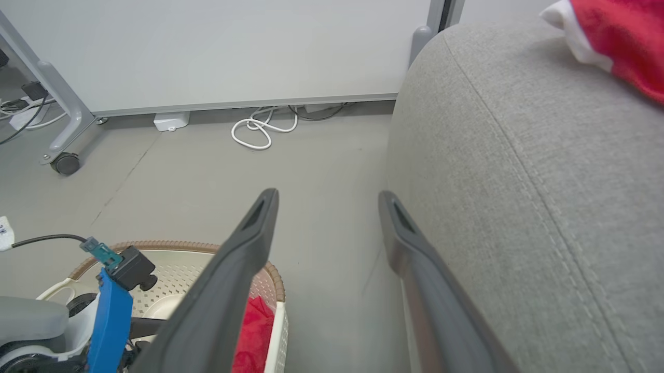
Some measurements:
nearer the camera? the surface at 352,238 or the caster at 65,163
The surface at 352,238 sits closer.
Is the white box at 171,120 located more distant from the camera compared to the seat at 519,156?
Yes.
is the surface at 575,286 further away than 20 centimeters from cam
No.
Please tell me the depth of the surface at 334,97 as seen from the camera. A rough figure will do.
68 centimeters, roughly.
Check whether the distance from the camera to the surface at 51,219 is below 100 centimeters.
Yes.
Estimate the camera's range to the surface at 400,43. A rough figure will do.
The surface at 400,43 sits about 57 centimeters away.
